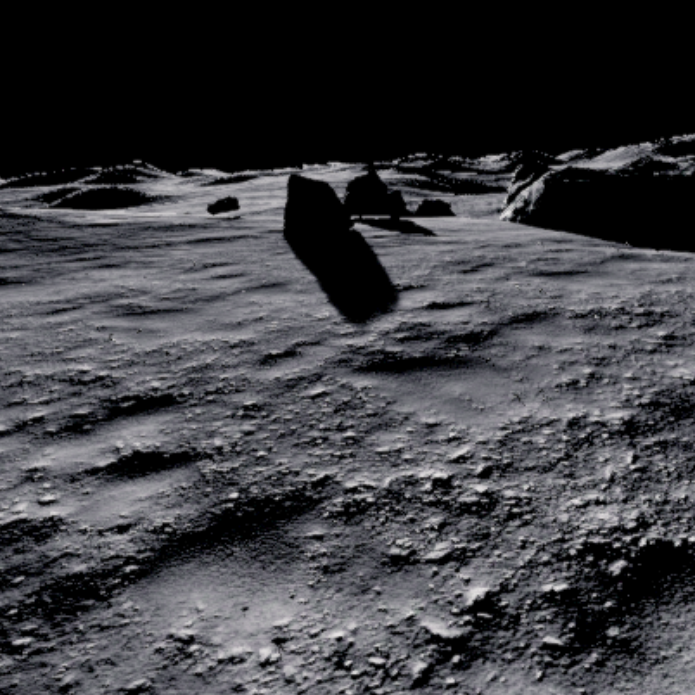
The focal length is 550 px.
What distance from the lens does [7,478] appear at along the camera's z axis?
4.06 m

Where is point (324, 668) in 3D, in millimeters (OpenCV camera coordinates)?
(-93, 1309, 2167)

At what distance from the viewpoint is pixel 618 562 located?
246 cm

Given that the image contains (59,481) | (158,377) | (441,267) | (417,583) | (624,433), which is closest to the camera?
(417,583)

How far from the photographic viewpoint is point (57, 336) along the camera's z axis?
7.20 m

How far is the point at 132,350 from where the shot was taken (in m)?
6.42

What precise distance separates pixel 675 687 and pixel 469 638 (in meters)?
0.81

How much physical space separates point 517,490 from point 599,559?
70 cm

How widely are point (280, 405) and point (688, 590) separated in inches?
129

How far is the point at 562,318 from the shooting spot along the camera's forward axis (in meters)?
6.03

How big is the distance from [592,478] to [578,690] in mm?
1516

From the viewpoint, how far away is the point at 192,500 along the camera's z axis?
350cm

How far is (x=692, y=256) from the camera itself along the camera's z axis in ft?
28.8

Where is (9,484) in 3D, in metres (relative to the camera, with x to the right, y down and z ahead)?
(-2.21, 0.94, 3.97)

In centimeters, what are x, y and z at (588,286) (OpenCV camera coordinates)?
(333, -84, 733)

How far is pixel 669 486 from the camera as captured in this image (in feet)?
9.74

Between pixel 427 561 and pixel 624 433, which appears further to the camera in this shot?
pixel 624 433

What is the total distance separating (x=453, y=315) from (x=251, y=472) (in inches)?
141

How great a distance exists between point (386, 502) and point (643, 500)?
4.89 ft

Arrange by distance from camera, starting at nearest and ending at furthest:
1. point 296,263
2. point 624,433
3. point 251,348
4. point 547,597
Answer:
point 547,597 → point 624,433 → point 251,348 → point 296,263

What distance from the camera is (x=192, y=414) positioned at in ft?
15.4

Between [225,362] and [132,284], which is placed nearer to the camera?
[225,362]

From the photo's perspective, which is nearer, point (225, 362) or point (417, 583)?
point (417, 583)
